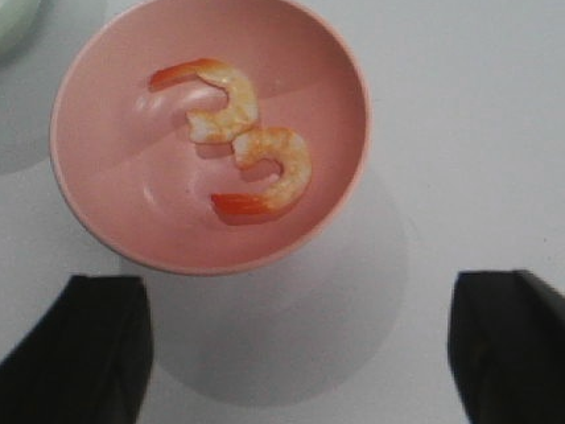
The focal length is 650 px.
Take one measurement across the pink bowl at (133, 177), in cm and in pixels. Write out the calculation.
Physical span ≈ 13.2 cm
Edge pixels: (50, 130), (368, 130)
Span in pixels = 368 − 50 = 318 px
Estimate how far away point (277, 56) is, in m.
0.320
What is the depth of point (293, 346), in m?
0.294
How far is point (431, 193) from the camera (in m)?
0.322
